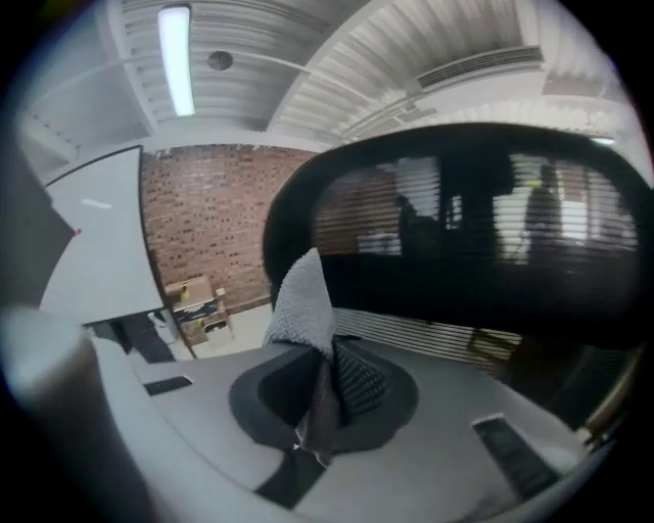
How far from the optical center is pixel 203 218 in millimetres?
1659

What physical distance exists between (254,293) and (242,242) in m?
0.790

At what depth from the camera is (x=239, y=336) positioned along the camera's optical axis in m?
1.613

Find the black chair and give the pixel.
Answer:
(460, 235)

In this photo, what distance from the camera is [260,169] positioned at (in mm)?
1970

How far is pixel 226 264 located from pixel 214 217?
2.159 feet

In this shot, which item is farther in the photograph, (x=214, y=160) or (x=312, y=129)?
(x=312, y=129)

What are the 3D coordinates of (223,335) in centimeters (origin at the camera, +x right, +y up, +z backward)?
(-119.4, -88.5, -146.7)

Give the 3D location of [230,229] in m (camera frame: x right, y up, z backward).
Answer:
(-1.319, 0.402, -1.883)

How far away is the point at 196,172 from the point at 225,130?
0.744 metres

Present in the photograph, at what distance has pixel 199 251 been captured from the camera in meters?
1.687

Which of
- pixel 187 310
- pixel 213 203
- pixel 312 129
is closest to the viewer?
pixel 187 310

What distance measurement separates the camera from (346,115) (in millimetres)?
1938

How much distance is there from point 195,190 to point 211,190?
0.670 feet

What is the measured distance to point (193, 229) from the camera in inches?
63.12

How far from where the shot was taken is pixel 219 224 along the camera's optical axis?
1.788 metres

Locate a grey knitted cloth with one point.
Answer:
(302,296)

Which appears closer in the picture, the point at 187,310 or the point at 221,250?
the point at 187,310

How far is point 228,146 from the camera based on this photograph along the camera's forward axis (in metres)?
1.656
